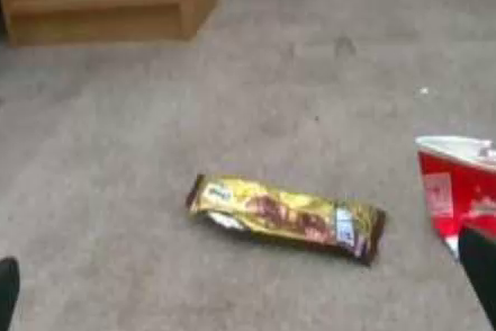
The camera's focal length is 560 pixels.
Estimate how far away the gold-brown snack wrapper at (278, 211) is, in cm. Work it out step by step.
Physical span ~ 20.2 cm
Opposite edges: (192, 189), (379, 237)
Apparent span = sqrt((379 - 192)**2 + (237 - 189)**2) = 193 px
Depth = focal length * physical span / apparent span = 560 * 20.2 / 193 = 58.6 cm
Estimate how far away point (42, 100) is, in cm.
93.1
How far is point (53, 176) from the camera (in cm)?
73.9
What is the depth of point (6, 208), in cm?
69.4
